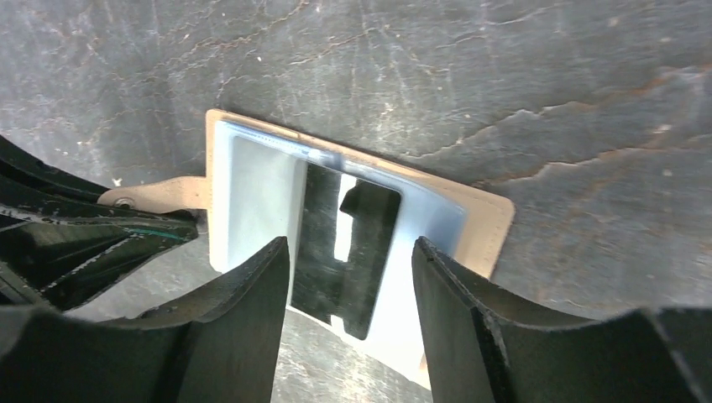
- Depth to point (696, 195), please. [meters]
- About 0.11 m
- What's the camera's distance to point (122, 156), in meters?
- About 0.25 m
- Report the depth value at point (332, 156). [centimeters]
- About 17 cm
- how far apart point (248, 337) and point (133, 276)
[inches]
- About 10 in
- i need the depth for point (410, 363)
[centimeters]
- About 18 cm
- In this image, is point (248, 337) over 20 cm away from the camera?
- No
